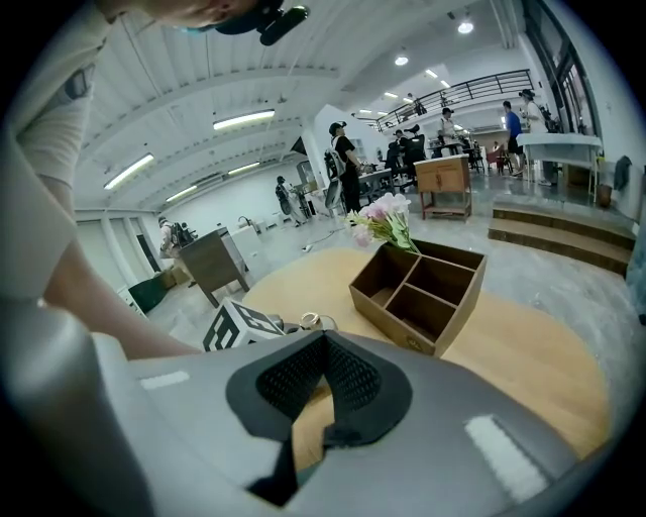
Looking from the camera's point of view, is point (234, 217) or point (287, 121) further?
point (234, 217)

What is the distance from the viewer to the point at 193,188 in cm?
374.7

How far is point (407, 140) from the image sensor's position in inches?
85.81

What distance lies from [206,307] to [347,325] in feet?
6.56

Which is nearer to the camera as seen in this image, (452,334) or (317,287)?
(452,334)

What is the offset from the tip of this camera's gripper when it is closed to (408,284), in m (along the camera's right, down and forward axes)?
(0.135, -0.011, 0.110)

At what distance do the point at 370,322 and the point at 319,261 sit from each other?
37.0cm

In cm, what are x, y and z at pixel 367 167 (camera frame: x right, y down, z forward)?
(84.7, -176.6, 269.7)

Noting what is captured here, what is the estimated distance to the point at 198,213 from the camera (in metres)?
3.94

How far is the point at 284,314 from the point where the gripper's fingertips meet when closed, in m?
0.32

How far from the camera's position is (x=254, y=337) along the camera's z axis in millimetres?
116

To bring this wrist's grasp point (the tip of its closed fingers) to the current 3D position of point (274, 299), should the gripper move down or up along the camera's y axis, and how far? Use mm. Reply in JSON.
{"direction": "down", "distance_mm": 84}

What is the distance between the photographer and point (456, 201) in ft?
4.95

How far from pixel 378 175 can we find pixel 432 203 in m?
0.92

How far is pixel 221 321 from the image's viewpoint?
0.14 meters

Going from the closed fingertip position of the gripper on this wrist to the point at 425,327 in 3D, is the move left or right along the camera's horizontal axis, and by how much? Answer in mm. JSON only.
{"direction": "right", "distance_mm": 182}

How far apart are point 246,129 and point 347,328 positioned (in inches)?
167.95

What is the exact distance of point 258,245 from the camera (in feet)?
9.51

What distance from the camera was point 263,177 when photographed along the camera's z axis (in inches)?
178.92

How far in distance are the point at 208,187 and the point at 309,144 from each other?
345.4 cm

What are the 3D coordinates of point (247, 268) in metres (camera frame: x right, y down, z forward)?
(-1.277, 0.188, 2.368)

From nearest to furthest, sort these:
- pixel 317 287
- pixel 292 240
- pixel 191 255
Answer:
pixel 317 287 < pixel 191 255 < pixel 292 240

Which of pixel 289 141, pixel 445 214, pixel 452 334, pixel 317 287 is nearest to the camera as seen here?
pixel 452 334

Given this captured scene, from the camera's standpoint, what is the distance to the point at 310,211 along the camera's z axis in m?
4.30

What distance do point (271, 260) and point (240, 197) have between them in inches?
135.44

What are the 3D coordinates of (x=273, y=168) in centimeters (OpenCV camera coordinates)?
(-174.9, -299.3, 458.6)

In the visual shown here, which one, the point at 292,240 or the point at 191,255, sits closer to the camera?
the point at 191,255
